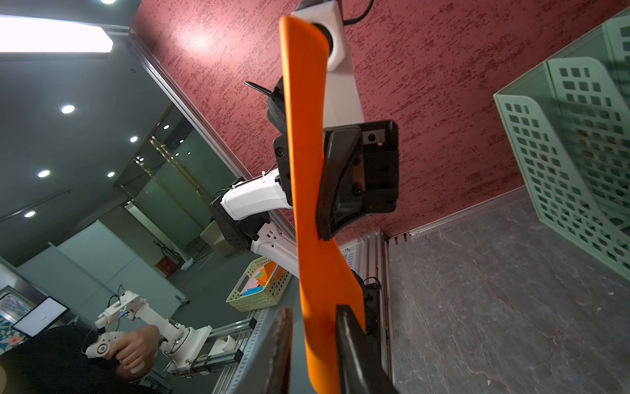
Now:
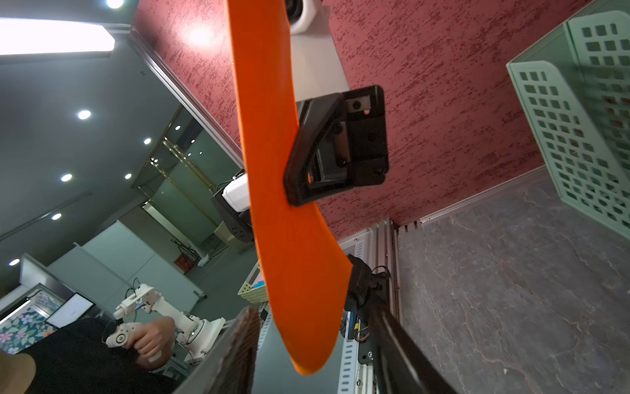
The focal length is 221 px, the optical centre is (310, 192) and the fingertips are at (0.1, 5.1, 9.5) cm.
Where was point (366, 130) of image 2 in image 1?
[380, 162]
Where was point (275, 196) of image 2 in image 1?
[308, 230]
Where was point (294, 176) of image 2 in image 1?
[325, 213]
